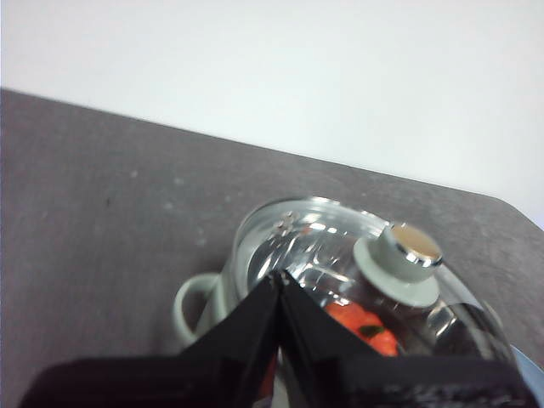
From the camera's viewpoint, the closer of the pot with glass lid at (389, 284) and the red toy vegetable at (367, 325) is the pot with glass lid.
